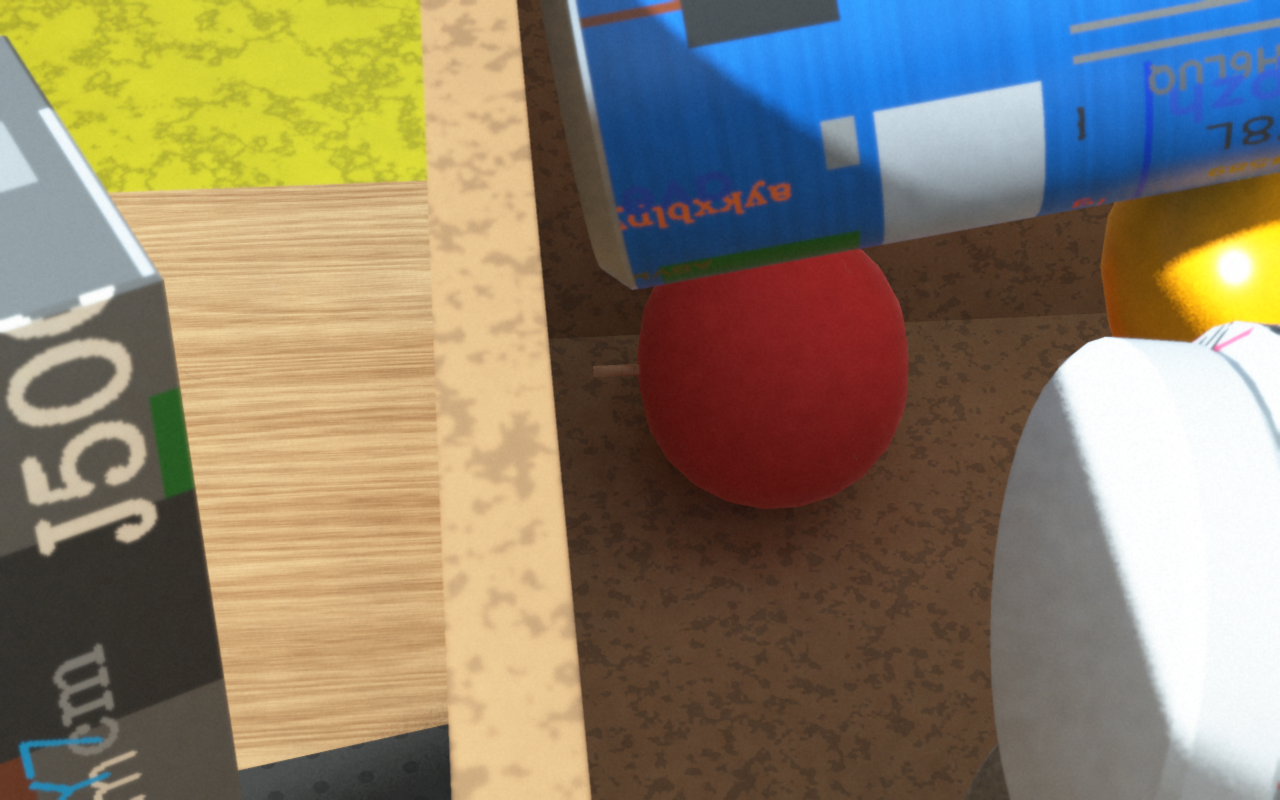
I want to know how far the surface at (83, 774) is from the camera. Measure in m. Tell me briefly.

Estimated at 0.343 m.

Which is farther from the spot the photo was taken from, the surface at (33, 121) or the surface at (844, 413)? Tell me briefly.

Probably the surface at (844, 413).

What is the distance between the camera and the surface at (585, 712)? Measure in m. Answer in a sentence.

Its depth is about 0.500 m.

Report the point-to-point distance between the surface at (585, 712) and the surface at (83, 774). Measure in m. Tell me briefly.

Straight line: 0.171 m.

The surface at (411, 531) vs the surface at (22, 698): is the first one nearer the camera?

No.

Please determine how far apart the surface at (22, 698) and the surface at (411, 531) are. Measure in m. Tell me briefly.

Around 0.217 m.

